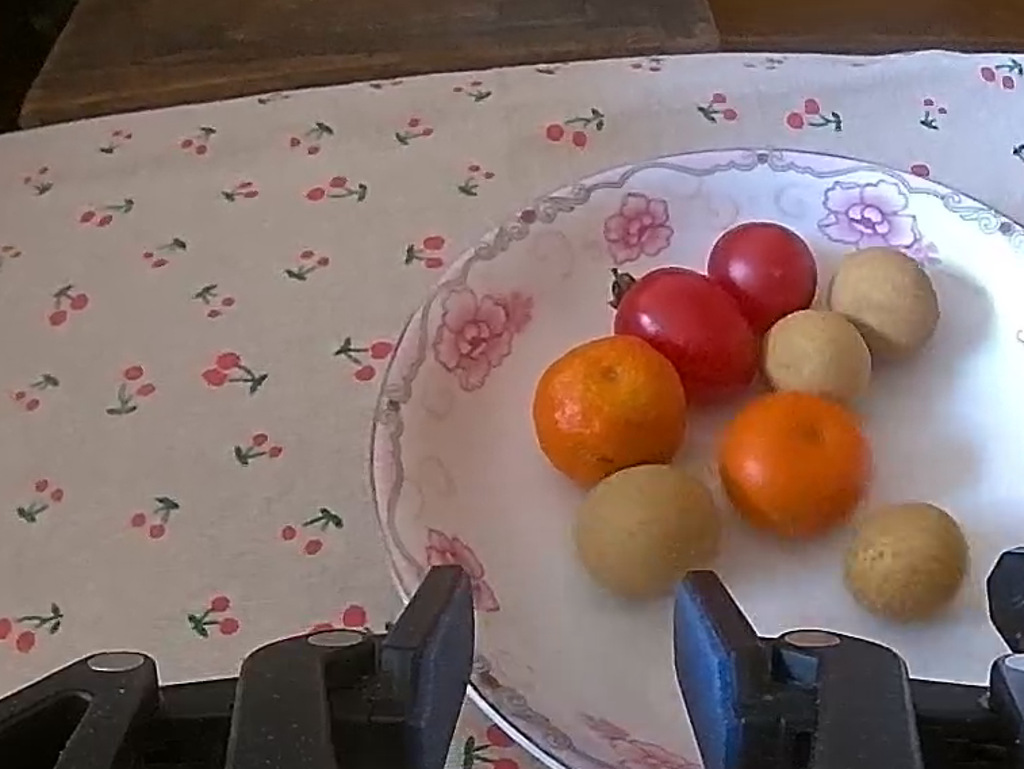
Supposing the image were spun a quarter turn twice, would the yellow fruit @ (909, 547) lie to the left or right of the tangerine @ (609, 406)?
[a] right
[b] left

[b] left

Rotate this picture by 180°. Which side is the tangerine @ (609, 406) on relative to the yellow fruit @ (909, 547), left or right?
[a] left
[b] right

[b] right

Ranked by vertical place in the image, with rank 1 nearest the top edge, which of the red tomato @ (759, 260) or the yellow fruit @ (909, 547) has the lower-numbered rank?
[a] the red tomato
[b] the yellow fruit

[a] the red tomato

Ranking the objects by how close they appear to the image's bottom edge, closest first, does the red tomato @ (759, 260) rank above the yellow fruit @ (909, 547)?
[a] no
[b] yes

[a] no

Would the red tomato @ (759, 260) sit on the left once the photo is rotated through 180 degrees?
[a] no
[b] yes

[b] yes

